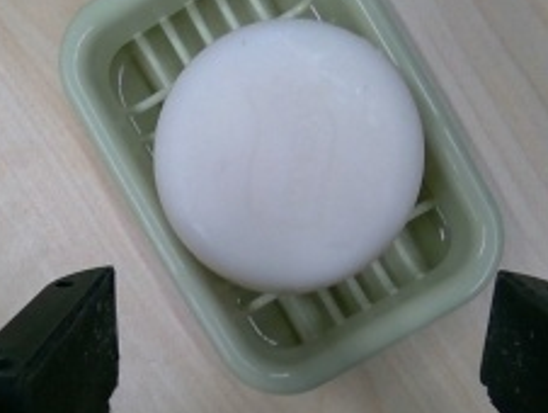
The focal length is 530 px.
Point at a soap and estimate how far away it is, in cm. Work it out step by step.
Position in the image: (289, 154)
Endpoints: (190, 252), (384, 57)
Span in pixels = √((384 − 190)² + (252 − 57)²) = 275 px
Actual span ≈ 6.4 cm
Depth = focal length × actual span / span in pixels = 530 × 6.4 / 275 = 12.3 cm
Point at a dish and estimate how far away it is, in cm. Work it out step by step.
Position in the image: (466, 227)
Endpoints: (142, 226), (425, 66)
Span in pixels = √((425 − 142)² + (226 − 66)²) = 325 px
Actual span ≈ 8.7 cm
Depth = focal length × actual span / span in pixels = 530 × 8.7 / 325 = 14.2 cm
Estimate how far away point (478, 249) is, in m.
0.14
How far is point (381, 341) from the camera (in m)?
0.14
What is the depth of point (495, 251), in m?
0.14
